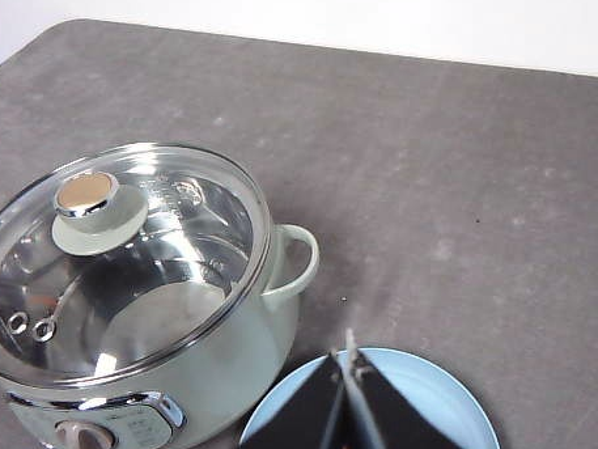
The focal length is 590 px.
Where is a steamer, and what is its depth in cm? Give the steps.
Location: (141, 373)
Edge pixels: (8, 402), (263, 198)
Span in pixels = √((263 − 8)² + (402 − 198)²) = 327 px
Physical span ≈ 22.9 cm
Depth = focal length × physical span ÷ span in pixels = 590 × 22.9 ÷ 327 = 41.3 cm
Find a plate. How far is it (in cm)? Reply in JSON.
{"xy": [448, 413], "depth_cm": 47.4}
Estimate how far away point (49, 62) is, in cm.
93.0
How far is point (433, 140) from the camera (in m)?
0.708
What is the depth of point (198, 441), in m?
0.453
